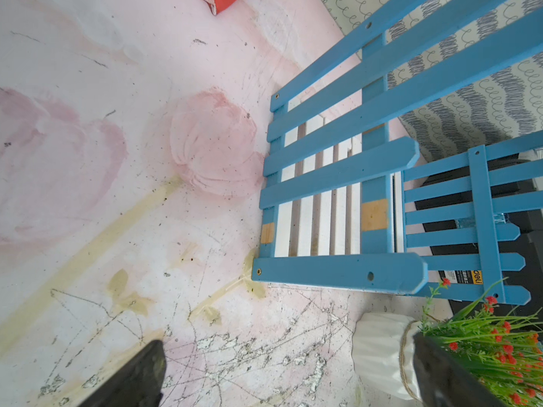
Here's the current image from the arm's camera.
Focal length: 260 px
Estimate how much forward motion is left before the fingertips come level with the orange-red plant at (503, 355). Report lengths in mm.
103
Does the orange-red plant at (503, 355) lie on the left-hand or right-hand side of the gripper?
right
